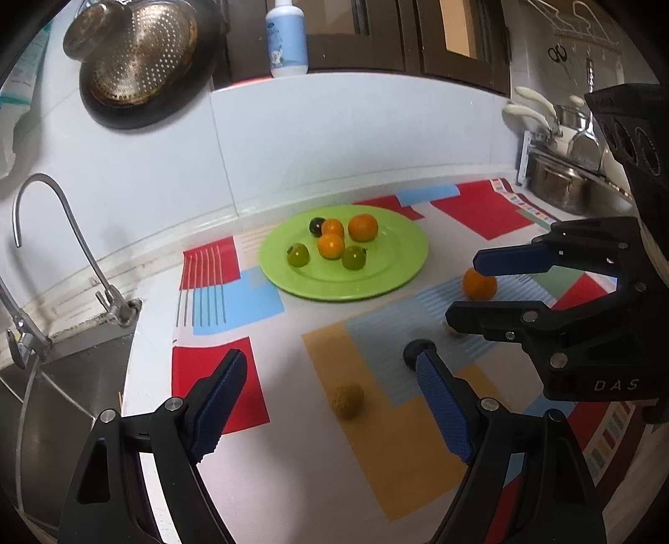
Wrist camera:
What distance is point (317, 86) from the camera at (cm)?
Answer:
30.4 centimeters
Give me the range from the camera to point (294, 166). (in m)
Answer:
0.375 meters
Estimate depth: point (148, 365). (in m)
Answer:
0.224 meters
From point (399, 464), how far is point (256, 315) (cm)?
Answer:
20.4 centimeters
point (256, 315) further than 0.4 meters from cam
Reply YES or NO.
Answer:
NO
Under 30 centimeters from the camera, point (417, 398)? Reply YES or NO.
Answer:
YES
